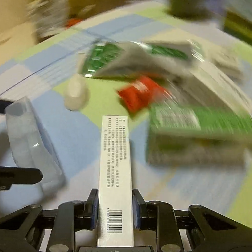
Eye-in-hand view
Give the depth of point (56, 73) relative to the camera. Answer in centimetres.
approximately 29.9 cm
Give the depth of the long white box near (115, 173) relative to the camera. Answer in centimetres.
approximately 12.9 cm
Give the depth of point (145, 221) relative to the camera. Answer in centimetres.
approximately 8.9 cm
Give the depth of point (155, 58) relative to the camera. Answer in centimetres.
approximately 25.7 cm
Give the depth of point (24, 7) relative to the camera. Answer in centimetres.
approximately 123.0 cm
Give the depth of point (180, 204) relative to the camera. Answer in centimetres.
approximately 16.5 cm
